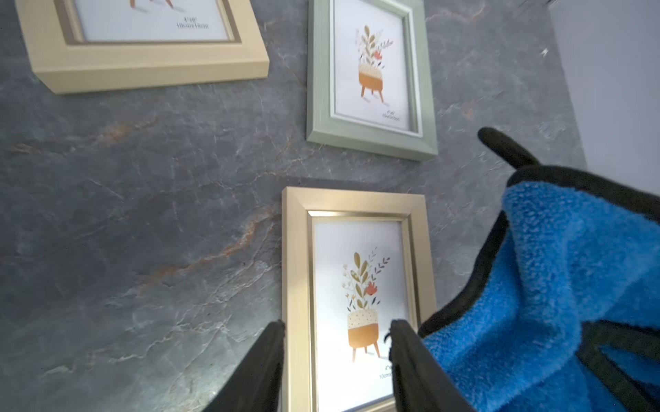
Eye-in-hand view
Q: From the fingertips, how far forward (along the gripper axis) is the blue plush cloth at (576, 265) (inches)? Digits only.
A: 0.5
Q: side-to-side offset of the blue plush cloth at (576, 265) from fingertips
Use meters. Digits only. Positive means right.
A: +0.103
